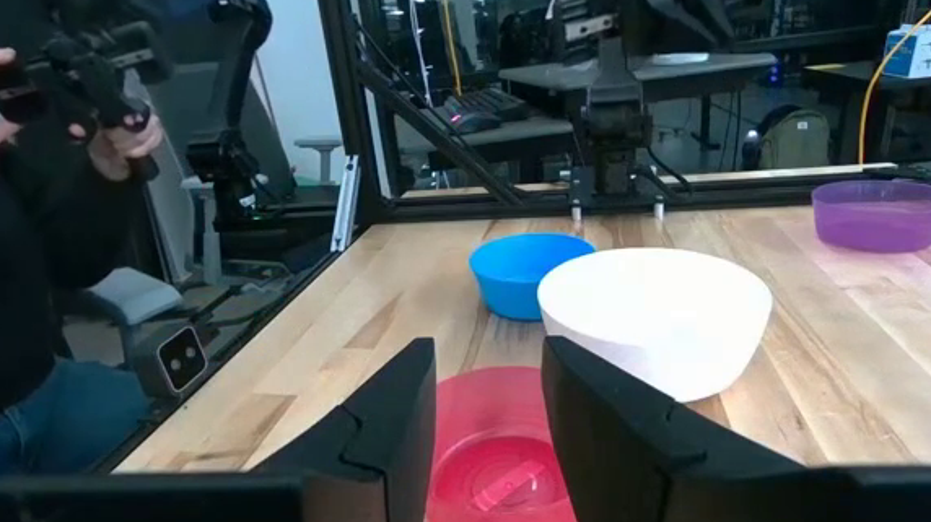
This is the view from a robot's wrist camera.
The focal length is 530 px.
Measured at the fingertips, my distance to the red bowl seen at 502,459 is 23.9 centimetres.
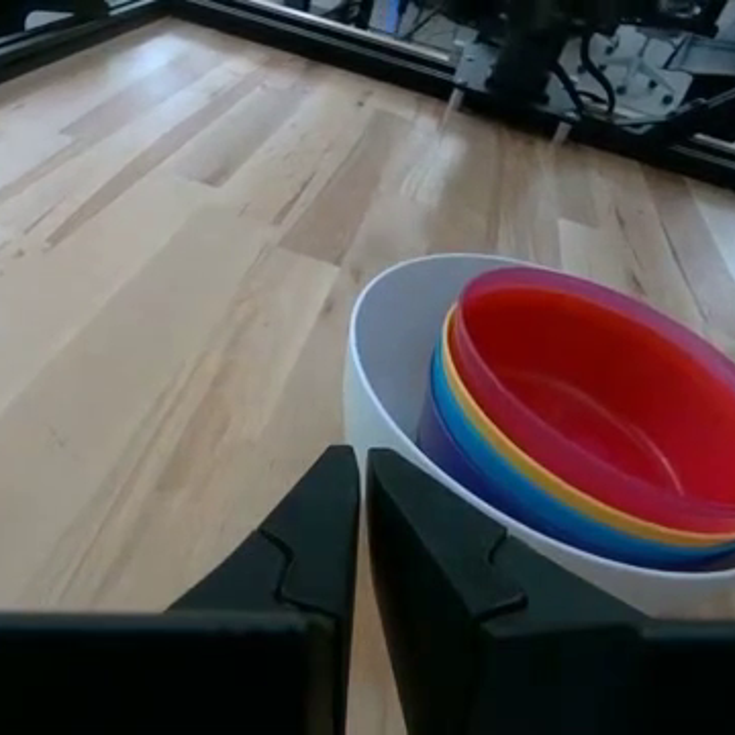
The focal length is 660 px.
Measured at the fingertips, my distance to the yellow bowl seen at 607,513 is 10.2 centimetres.
